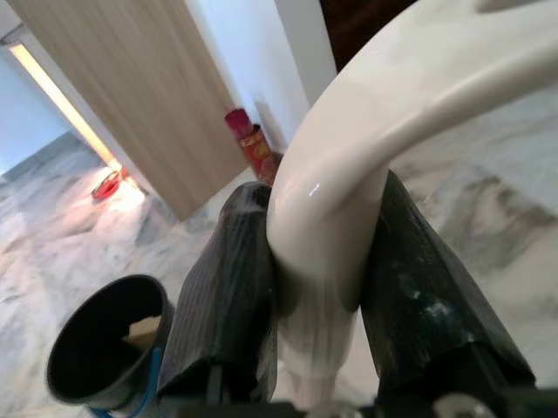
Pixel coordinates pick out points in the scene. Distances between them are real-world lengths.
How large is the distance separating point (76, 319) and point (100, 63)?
0.705 meters

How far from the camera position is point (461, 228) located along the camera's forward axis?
2.969ft

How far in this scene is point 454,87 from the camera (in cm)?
7.4

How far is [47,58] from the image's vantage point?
3.178ft

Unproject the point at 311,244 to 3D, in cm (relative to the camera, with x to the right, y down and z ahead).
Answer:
(0.6, 0.7, 6.2)

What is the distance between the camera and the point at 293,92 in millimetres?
1031

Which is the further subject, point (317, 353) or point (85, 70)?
point (85, 70)

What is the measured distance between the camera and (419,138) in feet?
0.273

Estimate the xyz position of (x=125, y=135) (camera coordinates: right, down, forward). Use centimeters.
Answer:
(-49.3, -21.9, 113.3)

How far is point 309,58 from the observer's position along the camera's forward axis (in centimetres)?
95.9

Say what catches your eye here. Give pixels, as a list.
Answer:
- dustpan handle [349,210]

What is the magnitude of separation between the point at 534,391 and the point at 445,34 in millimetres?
80

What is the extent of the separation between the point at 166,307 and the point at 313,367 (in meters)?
0.722

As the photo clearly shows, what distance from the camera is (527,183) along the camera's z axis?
931 millimetres

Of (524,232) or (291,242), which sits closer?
(291,242)

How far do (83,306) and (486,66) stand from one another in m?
0.936

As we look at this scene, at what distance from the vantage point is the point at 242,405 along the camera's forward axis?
0.241 feet

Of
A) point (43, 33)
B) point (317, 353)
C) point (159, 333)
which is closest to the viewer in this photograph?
point (317, 353)
